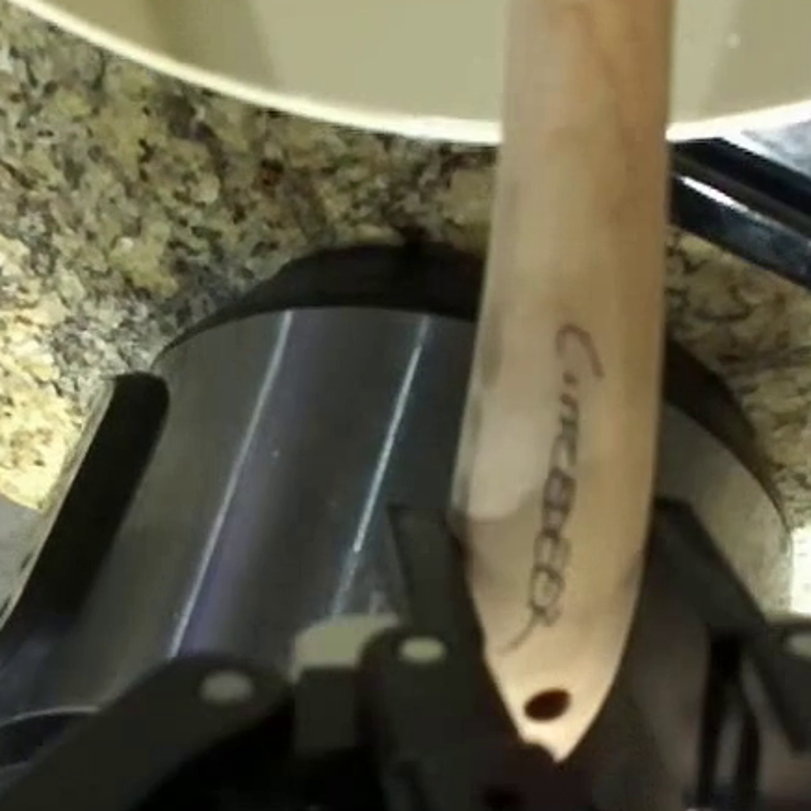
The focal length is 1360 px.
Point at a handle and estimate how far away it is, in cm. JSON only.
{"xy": [555, 476], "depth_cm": 15.9}
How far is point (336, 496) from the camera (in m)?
0.36
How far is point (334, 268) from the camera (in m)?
0.43
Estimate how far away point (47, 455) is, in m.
0.61
